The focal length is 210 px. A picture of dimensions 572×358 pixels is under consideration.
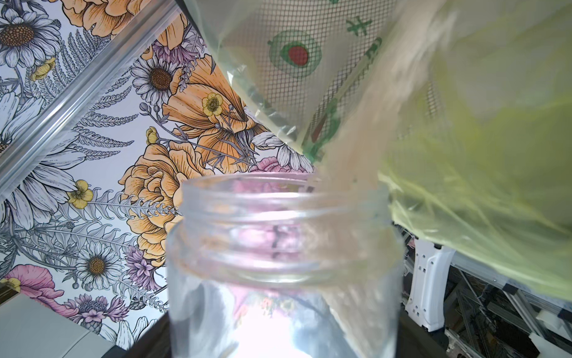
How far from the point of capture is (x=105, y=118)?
1.745ft

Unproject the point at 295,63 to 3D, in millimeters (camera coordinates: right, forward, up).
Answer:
(7, 169, 86)

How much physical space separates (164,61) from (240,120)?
23.4 cm

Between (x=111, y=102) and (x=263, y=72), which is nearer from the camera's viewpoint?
(x=263, y=72)

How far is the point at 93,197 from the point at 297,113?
0.639 meters

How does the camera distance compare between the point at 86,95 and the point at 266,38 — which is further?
the point at 86,95

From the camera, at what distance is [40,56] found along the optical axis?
0.379 metres

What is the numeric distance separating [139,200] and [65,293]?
0.300 metres

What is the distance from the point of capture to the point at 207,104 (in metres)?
0.585

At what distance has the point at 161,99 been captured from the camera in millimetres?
558

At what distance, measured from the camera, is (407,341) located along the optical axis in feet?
0.227

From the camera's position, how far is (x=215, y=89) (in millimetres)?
586

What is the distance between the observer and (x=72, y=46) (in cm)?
41.7

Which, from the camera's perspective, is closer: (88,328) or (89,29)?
(89,29)

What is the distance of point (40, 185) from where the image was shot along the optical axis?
0.506 metres

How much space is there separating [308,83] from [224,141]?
0.476 metres

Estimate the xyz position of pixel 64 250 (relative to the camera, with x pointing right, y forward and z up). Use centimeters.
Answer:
(-58.2, 53.0, -17.5)
